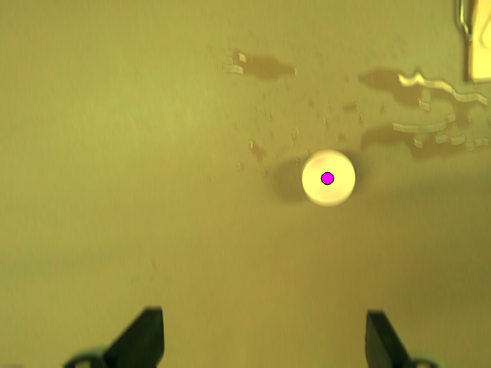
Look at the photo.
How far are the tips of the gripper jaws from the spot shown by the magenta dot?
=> about 0.434 meters
